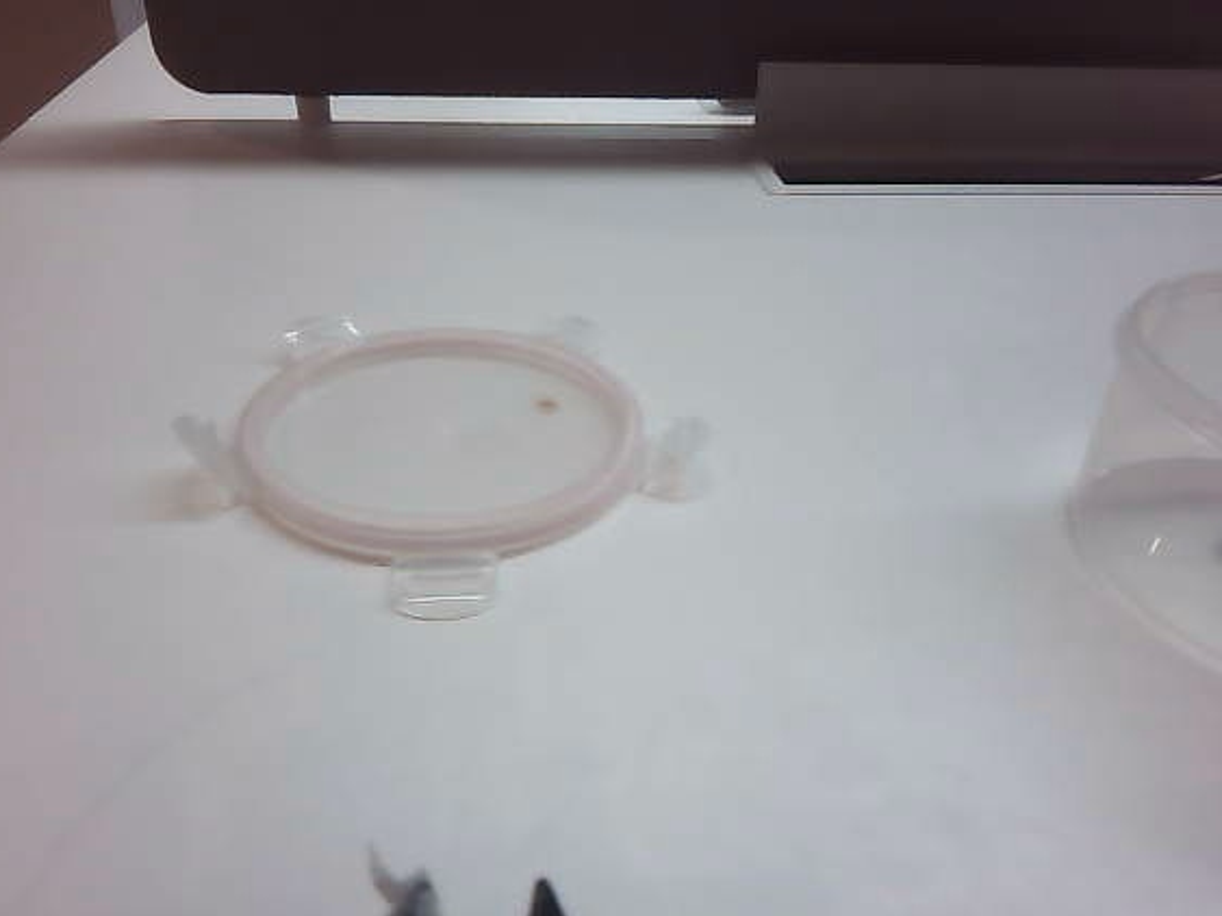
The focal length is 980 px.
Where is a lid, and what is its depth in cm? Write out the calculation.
Pixel: (393, 446)
Edges: (237, 451), (640, 435)
Apparent size = sqrt((640 - 237)^2 + (451 - 435)^2) = 403 px
Real size: about 15.3 cm
Distance = focal length * real size / apparent size = 980 * 15.3 / 403 = 37.2 cm
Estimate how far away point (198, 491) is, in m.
0.355
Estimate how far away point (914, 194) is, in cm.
64.1
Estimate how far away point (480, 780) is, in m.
0.258
